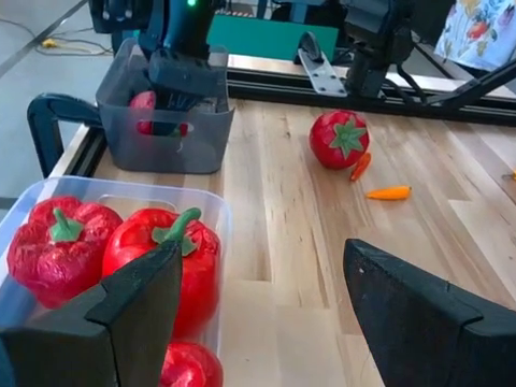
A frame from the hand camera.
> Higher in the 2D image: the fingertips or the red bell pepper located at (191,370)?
the fingertips
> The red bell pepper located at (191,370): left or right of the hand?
left
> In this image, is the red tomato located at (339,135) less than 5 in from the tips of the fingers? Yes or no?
no
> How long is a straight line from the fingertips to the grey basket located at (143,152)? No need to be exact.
around 28 cm
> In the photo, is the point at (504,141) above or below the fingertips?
above
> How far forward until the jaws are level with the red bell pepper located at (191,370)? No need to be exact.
around 2 cm
